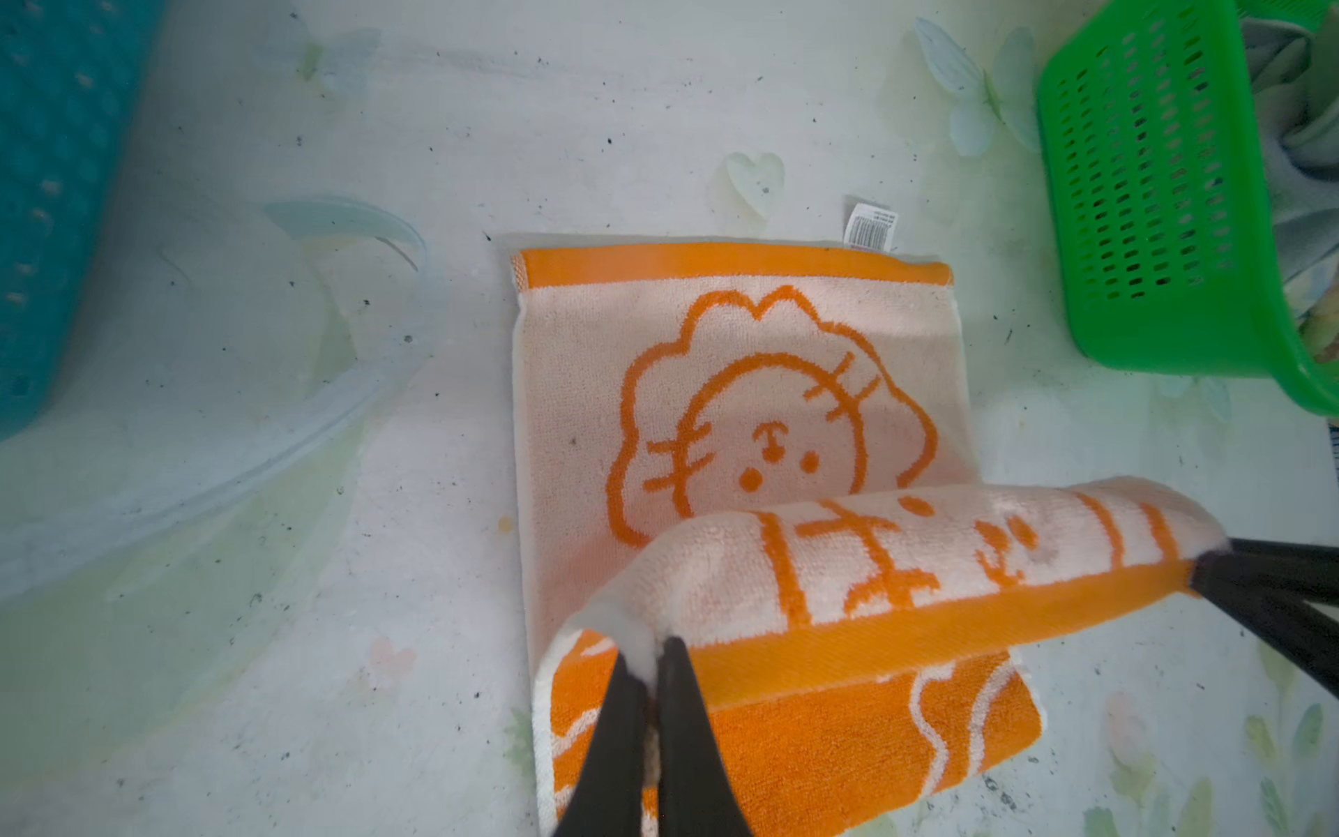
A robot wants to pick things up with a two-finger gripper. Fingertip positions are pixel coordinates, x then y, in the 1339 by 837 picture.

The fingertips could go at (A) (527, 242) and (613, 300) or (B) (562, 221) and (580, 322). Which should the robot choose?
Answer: B

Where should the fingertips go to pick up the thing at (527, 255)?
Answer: [[582, 225], [600, 315]]

